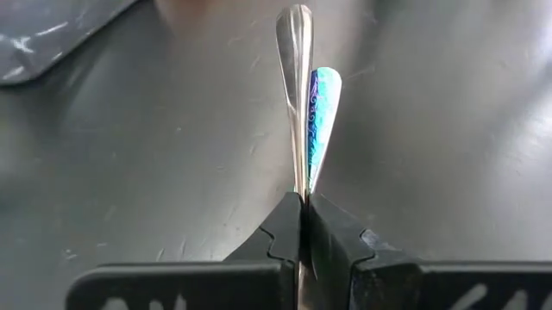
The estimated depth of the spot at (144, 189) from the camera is 16.0 cm.
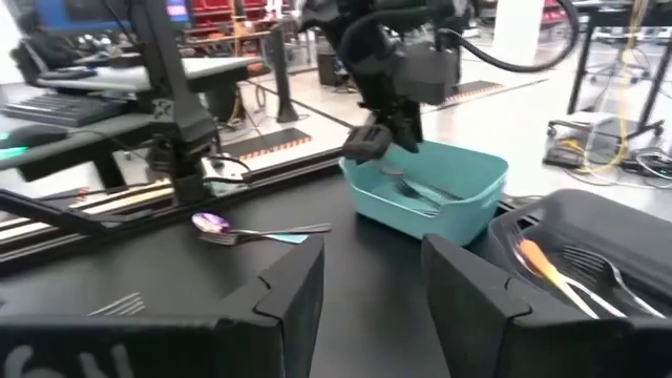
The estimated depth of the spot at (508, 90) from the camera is 432.6 cm.
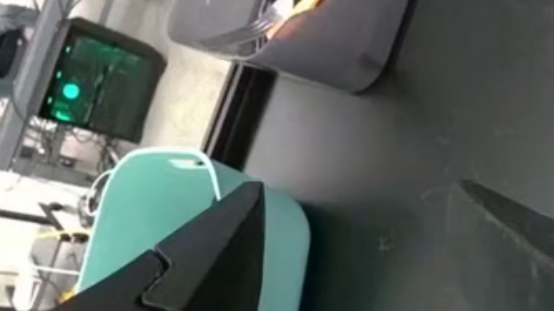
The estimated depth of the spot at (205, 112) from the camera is 229.7 cm.
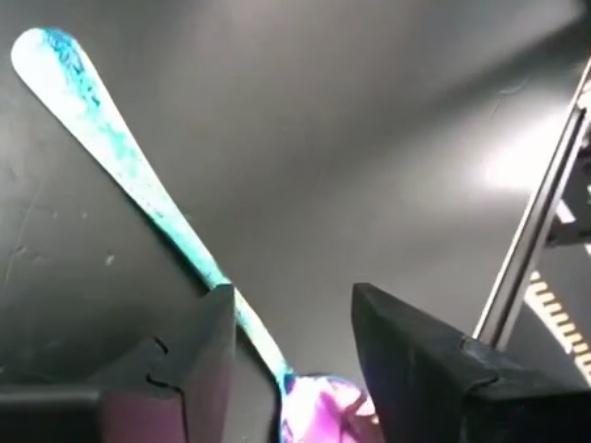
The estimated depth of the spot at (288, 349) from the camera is 14.7 cm.
